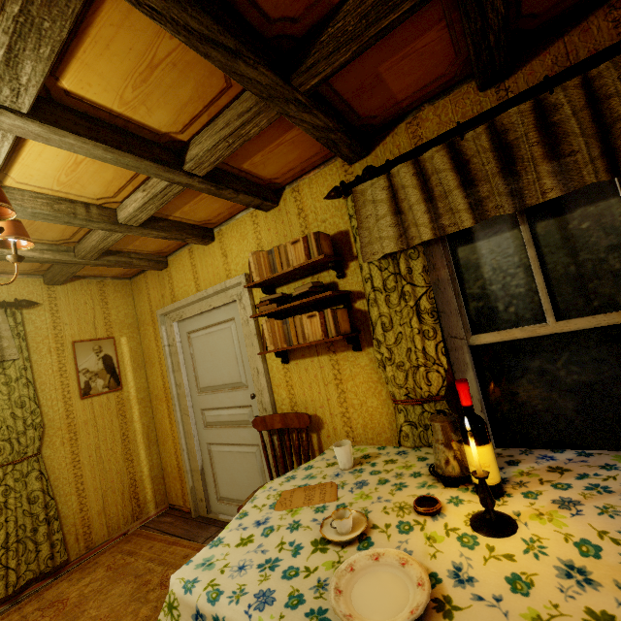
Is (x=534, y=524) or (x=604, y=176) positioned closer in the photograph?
(x=534, y=524)

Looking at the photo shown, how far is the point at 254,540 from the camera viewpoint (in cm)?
132

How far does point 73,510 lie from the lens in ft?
10.1

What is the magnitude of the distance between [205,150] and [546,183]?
1.75 meters

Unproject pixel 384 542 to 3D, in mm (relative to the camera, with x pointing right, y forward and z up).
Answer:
(272, 1137, -851)

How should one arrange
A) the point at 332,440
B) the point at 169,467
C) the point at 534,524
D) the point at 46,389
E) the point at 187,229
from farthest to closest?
the point at 169,467
the point at 46,389
the point at 187,229
the point at 332,440
the point at 534,524

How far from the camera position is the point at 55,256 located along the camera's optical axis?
2.70 m

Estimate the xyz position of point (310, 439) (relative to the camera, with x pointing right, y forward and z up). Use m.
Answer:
(0.00, 2.54, -1.05)

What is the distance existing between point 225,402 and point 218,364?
392 mm

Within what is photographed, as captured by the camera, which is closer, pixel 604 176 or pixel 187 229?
pixel 604 176

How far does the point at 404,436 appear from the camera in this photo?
1.94m

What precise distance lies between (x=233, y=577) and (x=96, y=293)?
11.8ft

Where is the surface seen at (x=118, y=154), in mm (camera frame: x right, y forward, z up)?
(-996, 1613, 809)

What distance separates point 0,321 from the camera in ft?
9.32

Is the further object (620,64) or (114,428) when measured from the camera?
(114,428)

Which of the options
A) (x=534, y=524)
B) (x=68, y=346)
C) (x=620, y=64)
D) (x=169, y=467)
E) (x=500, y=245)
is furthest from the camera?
(x=169, y=467)

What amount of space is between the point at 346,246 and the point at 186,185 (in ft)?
3.78

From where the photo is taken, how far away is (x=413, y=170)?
69.7 inches

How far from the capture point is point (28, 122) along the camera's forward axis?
1312 mm

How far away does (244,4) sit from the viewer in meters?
1.16

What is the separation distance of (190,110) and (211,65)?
28 cm

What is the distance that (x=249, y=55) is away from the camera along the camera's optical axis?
4.03 feet

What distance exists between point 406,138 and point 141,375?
384 cm
